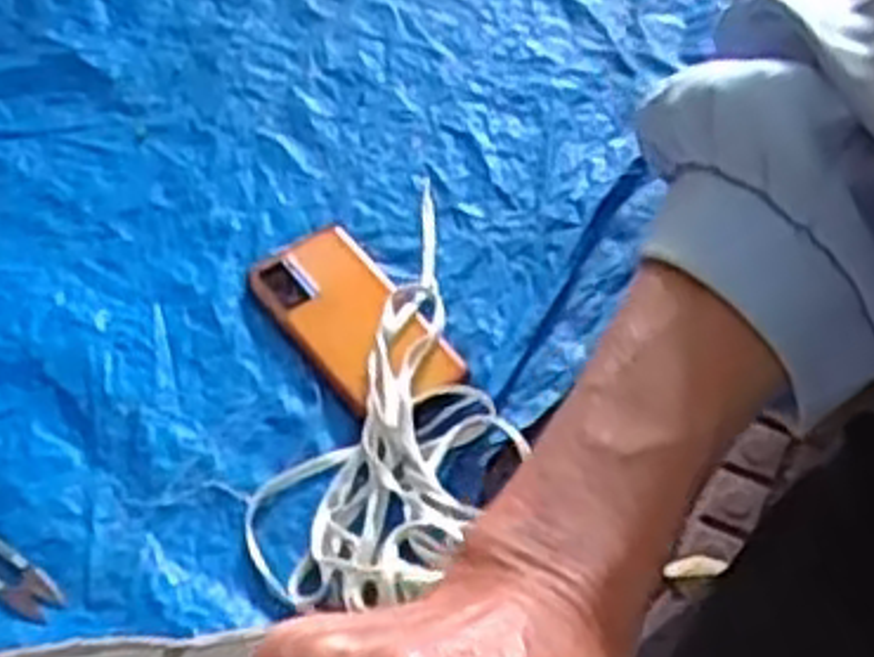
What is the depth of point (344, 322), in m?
0.877
